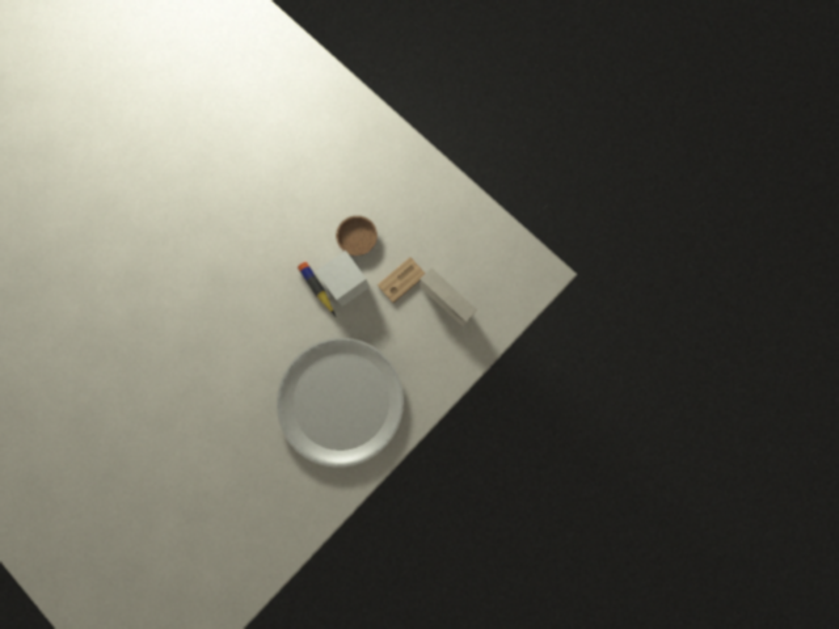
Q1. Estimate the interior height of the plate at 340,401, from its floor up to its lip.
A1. 0.5 inches

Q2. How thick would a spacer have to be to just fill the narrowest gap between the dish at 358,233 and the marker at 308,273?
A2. 2.1 inches

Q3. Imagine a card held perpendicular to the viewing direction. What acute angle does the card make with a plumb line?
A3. 80 deg

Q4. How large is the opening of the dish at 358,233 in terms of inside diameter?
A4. 2.3 inches

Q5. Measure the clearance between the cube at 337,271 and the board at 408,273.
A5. 0.4 inches

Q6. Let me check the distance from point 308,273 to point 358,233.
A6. 3.9 inches

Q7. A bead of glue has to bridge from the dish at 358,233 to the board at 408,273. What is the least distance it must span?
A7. 1.8 inches

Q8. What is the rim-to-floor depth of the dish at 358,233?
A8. 0.5 inches

